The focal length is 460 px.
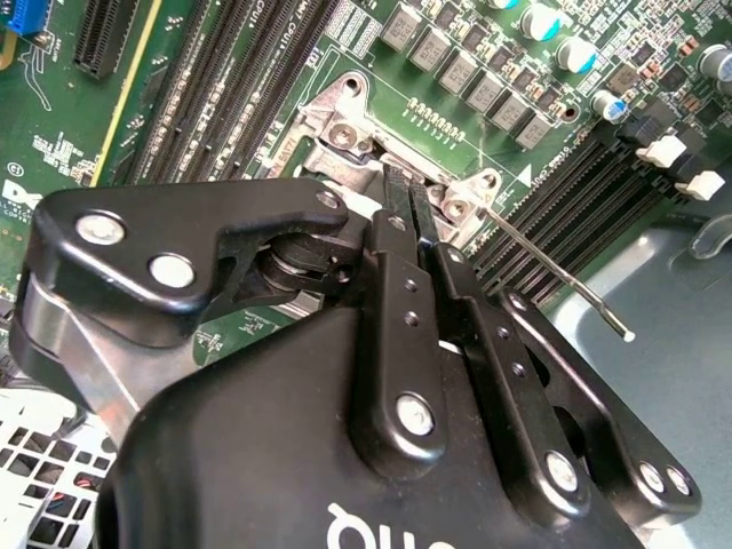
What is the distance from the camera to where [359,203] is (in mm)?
139

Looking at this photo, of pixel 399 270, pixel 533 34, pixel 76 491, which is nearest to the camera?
pixel 399 270

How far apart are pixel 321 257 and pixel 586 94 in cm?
10.1

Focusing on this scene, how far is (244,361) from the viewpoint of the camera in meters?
0.07

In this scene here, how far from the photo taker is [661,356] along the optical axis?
152 millimetres

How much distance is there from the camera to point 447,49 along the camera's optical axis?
134mm

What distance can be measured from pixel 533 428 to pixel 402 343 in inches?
1.04

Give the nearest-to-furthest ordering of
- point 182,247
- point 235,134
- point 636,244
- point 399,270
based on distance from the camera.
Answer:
point 182,247
point 399,270
point 235,134
point 636,244

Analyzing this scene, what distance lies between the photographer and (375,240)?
11.4 cm

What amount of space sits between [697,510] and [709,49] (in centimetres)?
13.0

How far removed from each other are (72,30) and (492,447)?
16.0cm

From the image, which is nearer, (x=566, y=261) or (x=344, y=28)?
(x=344, y=28)

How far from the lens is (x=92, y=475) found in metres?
0.26

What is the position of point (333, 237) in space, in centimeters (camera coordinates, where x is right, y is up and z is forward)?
(-0.8, 0.9, 11.6)

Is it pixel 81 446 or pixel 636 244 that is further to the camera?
pixel 81 446

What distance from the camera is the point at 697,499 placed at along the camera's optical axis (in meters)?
0.09

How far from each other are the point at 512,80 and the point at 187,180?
0.371ft

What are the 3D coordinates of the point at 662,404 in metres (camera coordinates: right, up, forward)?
(0.096, -0.042, 0.144)

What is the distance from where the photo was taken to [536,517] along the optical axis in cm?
6.8

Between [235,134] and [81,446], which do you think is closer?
[235,134]

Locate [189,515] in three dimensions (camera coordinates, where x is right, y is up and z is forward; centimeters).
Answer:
(-1.9, -2.6, 4.9)

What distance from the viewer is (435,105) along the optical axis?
14.6 cm

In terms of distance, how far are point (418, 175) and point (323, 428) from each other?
4.26 inches
